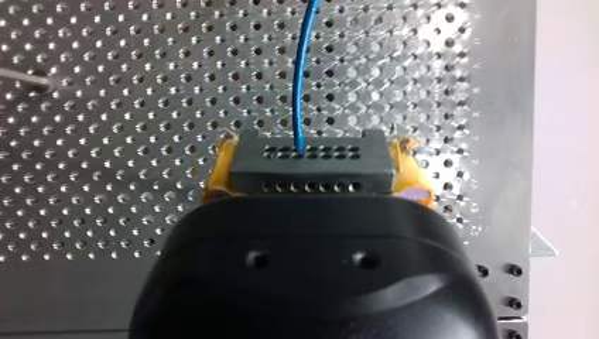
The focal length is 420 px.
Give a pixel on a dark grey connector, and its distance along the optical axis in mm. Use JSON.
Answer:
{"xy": [311, 175], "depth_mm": 103}

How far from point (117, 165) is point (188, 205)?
0.069 m

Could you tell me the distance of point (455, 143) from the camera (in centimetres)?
36.2

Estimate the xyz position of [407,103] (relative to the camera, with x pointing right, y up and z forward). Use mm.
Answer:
(92, 59, 359)

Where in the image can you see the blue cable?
[298,71]

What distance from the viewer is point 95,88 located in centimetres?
35.8

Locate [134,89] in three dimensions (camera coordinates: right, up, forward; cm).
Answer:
(-13.8, 7.1, 35.8)

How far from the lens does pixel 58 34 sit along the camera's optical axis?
354 mm

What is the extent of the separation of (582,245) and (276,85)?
31.3 cm

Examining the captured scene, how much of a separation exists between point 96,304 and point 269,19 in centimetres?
29.0

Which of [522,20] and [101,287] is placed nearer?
[522,20]

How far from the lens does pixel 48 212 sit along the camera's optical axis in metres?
0.369

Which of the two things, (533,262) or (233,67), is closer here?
(233,67)

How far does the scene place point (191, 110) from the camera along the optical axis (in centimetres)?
36.0

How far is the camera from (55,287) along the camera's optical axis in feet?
1.232

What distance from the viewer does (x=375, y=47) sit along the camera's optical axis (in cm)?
35.6

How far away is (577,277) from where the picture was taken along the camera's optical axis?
0.392 m

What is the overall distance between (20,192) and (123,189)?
0.295 ft
